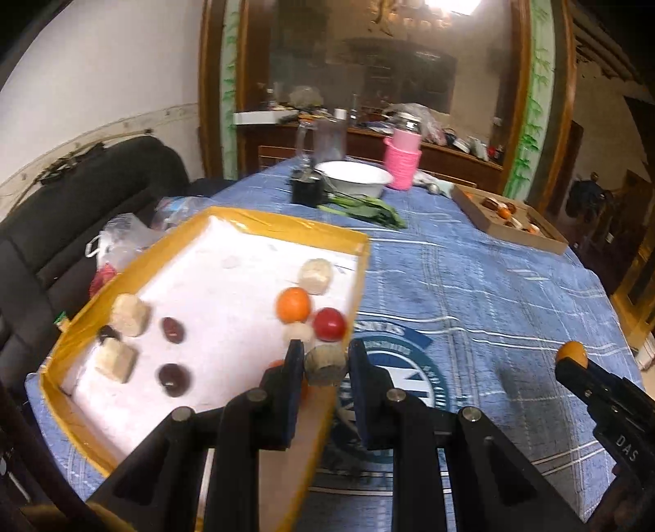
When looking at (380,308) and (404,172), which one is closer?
(380,308)

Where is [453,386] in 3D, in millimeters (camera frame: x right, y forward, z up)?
(115, 190, -93)

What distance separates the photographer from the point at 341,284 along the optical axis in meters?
0.28

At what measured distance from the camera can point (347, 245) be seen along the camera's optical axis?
0.30m

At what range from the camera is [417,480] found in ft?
0.14

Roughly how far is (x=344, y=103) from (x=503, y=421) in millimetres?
1248

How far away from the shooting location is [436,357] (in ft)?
0.70

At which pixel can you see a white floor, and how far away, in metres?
[229, 290], 0.254 metres

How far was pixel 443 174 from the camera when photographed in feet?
2.81

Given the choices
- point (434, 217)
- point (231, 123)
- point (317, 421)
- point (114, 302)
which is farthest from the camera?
point (231, 123)

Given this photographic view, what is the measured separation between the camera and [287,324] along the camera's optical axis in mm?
222

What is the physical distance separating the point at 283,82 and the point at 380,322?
1.31m

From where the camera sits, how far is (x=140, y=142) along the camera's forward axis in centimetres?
74.2

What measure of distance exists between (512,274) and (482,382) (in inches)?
9.30

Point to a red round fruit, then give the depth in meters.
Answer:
[328, 324], 0.205 meters

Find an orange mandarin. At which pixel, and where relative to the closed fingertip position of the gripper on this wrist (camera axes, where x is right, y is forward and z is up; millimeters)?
(293,304), offset (-27, 86, 16)

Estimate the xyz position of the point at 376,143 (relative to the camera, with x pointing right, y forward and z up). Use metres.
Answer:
(0.199, 0.856, 0.537)

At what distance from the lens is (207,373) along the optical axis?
0.18 metres

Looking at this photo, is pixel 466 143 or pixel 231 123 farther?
pixel 231 123

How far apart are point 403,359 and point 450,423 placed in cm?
15.4
